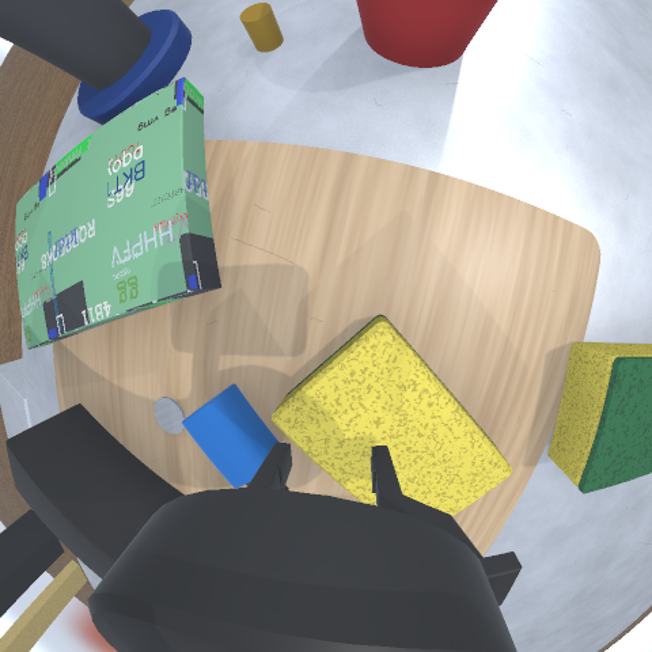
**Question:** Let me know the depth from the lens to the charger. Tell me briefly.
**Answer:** Roughly 0.116m.

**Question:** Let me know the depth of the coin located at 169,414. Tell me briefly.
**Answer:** Roughly 0.143m.

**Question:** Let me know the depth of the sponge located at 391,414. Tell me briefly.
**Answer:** Roughly 0.114m.

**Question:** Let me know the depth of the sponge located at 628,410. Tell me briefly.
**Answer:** Roughly 0.098m.

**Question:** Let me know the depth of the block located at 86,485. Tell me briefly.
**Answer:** Roughly 0.104m.

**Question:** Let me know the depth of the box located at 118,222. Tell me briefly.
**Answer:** Roughly 0.106m.

